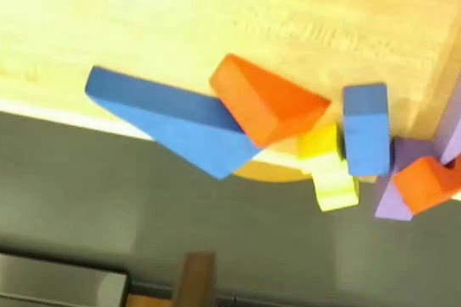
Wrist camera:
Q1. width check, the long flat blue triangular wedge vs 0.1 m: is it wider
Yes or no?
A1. no

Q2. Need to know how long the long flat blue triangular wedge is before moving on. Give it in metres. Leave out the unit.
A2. 0.146

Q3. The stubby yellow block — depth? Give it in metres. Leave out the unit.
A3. 0.562

